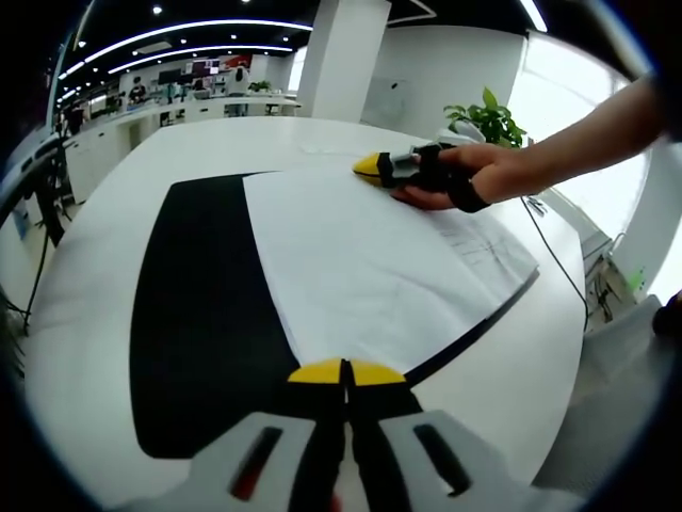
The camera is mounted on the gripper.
<question>Guess how far the spot at pixel (496,224) is from the lens. Measure in cm.</question>
<answer>Maybe 34.2 cm.</answer>
<question>Check whether the distance from the camera to the spot at pixel (509,211) is below 30 cm.</question>
<answer>no</answer>
<question>Under 40 cm from the camera, the spot at pixel (393,248)?</question>
<answer>yes</answer>
<question>camera to the spot at pixel (353,63) distance pls
Measure in cm.</question>
<answer>I'd estimate 204.2 cm.</answer>
<question>How far is the spot at pixel (496,224) located from the spot at pixel (340,170)? Measure in cm.</question>
<answer>roughly 29.8 cm</answer>
